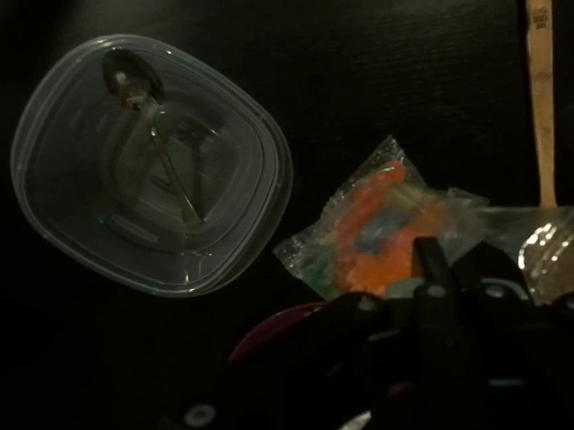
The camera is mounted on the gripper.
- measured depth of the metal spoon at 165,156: 16.3 inches
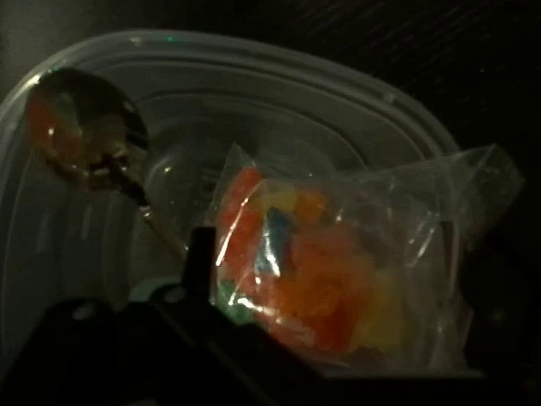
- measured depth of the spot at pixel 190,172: 9.5 inches
